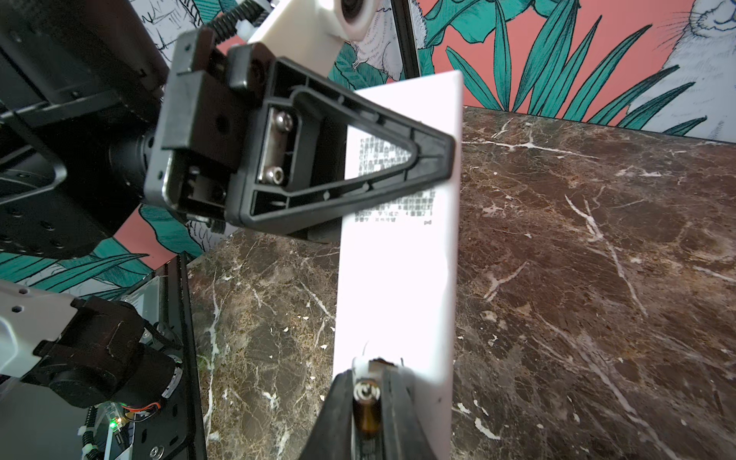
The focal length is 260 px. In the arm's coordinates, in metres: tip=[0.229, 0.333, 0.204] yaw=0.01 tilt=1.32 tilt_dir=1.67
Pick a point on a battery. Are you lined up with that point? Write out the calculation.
Battery: at (366, 418)
Spot straight below the gripper: (362, 386)
Offset right in the image ≈ 0.005 m
Offset up in the image ≈ -0.013 m
Image right, in the arm's axes = (cos(yaw), sin(yaw)) = (cos(0.01), sin(0.01)) = (1.000, 0.010)
Image up, in the arm's axes = (-sin(yaw), cos(yaw)) = (-0.010, 1.000)
Move = offset right × image right + offset up × image up = 0.005 × (1.000, 0.010) + (-0.013) × (-0.010, 1.000) = (0.005, -0.013) m
New position = tip + move = (0.229, 0.333) + (0.005, -0.013) = (0.234, 0.320) m
Length of the move = √(0.005² + (-0.013)²) = 0.014 m
Lined up (within 0.02 m)? 0.014 < 0.02, so yes
